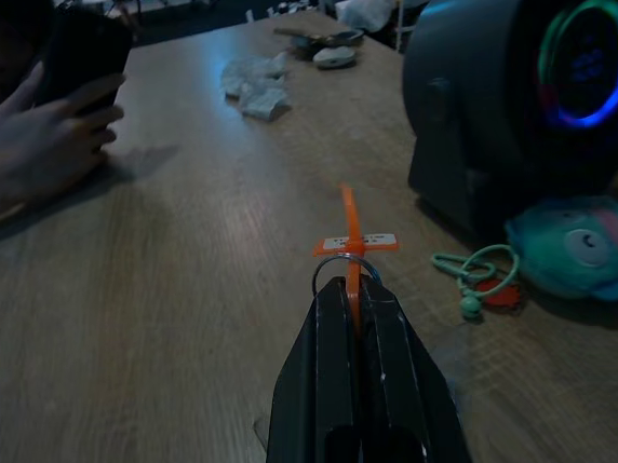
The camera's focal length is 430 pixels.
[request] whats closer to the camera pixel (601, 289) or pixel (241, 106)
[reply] pixel (601, 289)
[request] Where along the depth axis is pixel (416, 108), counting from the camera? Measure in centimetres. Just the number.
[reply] 29.7
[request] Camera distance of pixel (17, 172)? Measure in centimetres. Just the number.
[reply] 41.3
